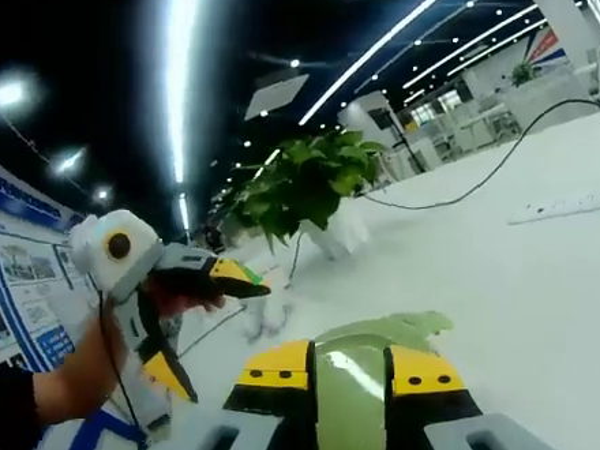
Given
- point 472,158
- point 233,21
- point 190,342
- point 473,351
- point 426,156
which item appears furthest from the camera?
point 426,156

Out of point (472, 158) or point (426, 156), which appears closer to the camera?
point (472, 158)

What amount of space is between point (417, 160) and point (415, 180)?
356.4cm

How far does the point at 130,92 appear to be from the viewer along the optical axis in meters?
2.616

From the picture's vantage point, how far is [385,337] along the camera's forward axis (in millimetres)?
188

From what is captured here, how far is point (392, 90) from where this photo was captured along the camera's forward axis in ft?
17.153

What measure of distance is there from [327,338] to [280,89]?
4.590m

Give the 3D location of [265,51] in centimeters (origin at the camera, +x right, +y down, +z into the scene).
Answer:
(-56.8, -225.1, 329.7)

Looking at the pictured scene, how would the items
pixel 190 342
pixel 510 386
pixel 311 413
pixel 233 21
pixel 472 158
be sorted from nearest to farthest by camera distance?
pixel 311 413
pixel 510 386
pixel 190 342
pixel 472 158
pixel 233 21

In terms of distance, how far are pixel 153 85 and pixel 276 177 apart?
307.3cm

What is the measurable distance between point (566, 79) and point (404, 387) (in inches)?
66.47

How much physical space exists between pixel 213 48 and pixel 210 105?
120.7 centimetres

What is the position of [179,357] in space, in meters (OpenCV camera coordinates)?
(-0.338, 0.349, 0.665)

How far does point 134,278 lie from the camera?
0.783 feet

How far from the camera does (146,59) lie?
2.300m

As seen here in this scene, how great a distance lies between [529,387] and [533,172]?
0.499 meters

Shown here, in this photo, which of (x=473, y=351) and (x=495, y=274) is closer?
(x=473, y=351)

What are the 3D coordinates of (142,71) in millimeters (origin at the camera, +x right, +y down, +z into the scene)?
(-1789, -1549, 2435)

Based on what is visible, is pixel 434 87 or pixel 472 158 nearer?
pixel 472 158

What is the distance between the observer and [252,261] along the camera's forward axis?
65.01 inches

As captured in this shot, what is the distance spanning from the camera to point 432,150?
434.8 cm

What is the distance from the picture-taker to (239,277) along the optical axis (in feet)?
0.742

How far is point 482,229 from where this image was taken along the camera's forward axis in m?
0.393
